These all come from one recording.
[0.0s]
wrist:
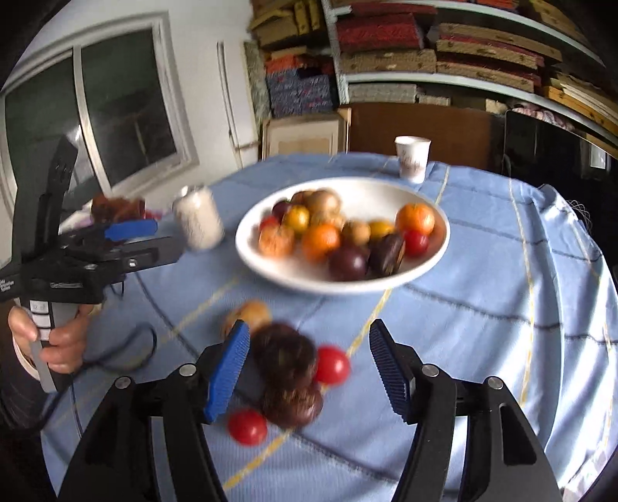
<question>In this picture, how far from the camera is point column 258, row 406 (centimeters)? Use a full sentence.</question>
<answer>In camera coordinates, point column 258, row 406 has a depth of 14.2 cm.</answer>
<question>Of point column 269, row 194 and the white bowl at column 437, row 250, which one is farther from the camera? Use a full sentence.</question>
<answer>When the white bowl at column 437, row 250 and point column 269, row 194 are compared by camera distance, the farther is point column 269, row 194.</answer>
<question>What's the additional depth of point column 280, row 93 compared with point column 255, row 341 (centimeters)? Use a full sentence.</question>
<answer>The front-to-back separation from point column 255, row 341 back to point column 280, row 93 is 122.5 cm.</answer>
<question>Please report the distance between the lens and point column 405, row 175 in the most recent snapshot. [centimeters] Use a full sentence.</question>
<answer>In camera coordinates, point column 405, row 175 in the most recent snapshot has a depth of 43.9 cm.</answer>
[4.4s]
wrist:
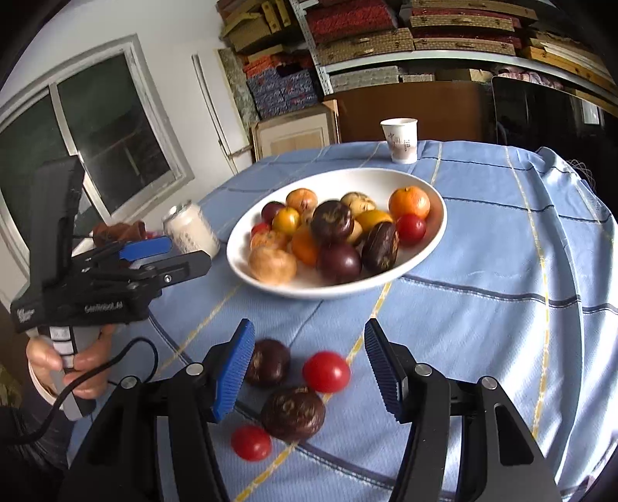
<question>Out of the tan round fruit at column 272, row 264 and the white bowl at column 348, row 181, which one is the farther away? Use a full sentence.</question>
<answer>Comparing the white bowl at column 348, row 181 and the tan round fruit at column 272, row 264, the more distant object is the white bowl.</answer>
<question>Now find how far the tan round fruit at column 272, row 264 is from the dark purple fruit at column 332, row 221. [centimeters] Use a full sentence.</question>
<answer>The 3D distance between the dark purple fruit at column 332, row 221 and the tan round fruit at column 272, row 264 comes to 6.3 cm.</answer>
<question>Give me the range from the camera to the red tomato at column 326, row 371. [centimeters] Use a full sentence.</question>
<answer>Along the camera's viewing axis, the red tomato at column 326, row 371 is 14.1 cm out.</answer>
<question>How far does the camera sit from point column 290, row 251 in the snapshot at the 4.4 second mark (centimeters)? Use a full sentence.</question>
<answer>The scene depth at point column 290, row 251 in the snapshot at the 4.4 second mark is 26.6 cm.</answer>
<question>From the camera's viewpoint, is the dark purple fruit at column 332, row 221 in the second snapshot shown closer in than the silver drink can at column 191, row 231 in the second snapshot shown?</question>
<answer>yep</answer>
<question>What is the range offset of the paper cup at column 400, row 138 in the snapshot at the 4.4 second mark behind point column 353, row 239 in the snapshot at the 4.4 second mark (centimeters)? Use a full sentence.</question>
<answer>The depth of the paper cup at column 400, row 138 in the snapshot at the 4.4 second mark minus the depth of point column 353, row 239 in the snapshot at the 4.4 second mark comes out to 16.6 cm.</answer>
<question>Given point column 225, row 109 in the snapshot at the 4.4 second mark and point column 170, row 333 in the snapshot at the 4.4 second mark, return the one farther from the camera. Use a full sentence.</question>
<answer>In terms of distance to the camera, between point column 225, row 109 in the snapshot at the 4.4 second mark and point column 170, row 333 in the snapshot at the 4.4 second mark the larger belongs to point column 225, row 109 in the snapshot at the 4.4 second mark.</answer>
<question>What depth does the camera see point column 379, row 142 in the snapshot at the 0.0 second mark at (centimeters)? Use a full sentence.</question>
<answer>Point column 379, row 142 in the snapshot at the 0.0 second mark lies at roughly 117.0 cm from the camera.</answer>
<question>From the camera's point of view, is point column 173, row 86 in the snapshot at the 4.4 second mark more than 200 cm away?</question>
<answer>nope</answer>
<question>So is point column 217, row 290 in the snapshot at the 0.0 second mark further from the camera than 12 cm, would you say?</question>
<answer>yep</answer>
